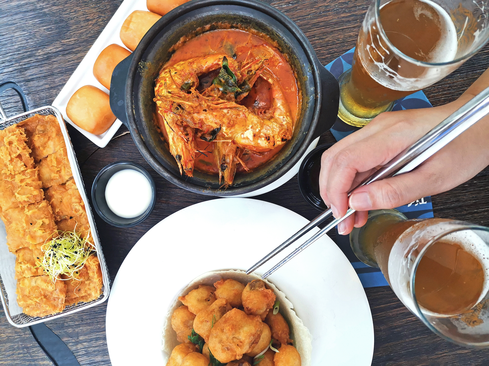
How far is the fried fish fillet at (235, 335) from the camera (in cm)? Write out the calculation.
Endpoints: (209, 333), (261, 333)
True size: about 4.9 cm
Size in the image = 261 - 209 = 52 px
Focal length: about 380 px
Distance = focal length * true size / size in the image = 380 * 4.9 / 52 = 35.8 cm
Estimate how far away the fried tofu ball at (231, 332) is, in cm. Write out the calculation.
Endpoints: (209, 334), (261, 334)
True size: about 4.9 cm
Size in the image = 261 - 209 = 52 px
Distance = focal length * true size / size in the image = 380 * 4.9 / 52 = 35.8 cm
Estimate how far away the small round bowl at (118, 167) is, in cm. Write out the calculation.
Endpoints: (123, 160), (123, 227)
True size: about 7.3 cm
Size in the image = 227 - 160 = 67 px
Distance = focal length * true size / size in the image = 380 * 7.3 / 67 = 41.4 cm
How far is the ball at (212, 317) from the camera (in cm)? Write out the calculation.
Endpoints: (224, 298), (198, 334)
True size: about 4.3 cm
Size in the image = sqrt((224 - 198)^2 + (334 - 298)^2) = 44 px
Distance = focal length * true size / size in the image = 380 * 4.3 / 44 = 37.1 cm
